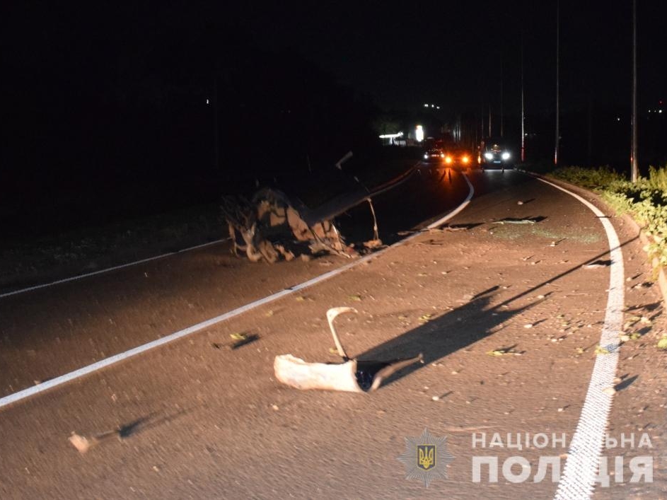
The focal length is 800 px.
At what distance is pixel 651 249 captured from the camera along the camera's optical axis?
11.9m

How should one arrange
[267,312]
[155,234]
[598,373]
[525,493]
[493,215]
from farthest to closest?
[493,215] → [155,234] → [267,312] → [598,373] → [525,493]

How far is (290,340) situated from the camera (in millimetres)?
8248

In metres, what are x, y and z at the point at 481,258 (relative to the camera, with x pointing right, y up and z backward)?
(2.48, -0.14, -13.50)

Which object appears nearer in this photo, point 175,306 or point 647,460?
point 647,460

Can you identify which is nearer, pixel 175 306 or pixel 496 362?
pixel 496 362

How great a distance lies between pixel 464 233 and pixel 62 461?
1264 cm

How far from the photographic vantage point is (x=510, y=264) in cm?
1275

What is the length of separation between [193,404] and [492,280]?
20.0 feet

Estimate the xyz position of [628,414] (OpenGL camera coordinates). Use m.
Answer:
(2.15, -1.20, -5.86)

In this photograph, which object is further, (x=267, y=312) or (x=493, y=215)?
(x=493, y=215)

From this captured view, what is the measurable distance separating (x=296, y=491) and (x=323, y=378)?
187 centimetres

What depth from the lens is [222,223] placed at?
63.4 ft

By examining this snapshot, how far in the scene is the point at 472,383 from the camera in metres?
6.71

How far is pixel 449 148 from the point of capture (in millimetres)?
72355

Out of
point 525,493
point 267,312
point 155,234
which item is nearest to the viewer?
point 525,493

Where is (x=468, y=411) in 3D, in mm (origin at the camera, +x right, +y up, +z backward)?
(1016, -1219, -6043)

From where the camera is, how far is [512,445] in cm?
540

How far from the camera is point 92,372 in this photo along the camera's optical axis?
24.2 feet

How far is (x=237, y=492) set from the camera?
4.81 meters

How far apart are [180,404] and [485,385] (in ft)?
8.19

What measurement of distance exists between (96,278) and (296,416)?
290 inches

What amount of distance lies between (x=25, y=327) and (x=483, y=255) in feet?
25.2
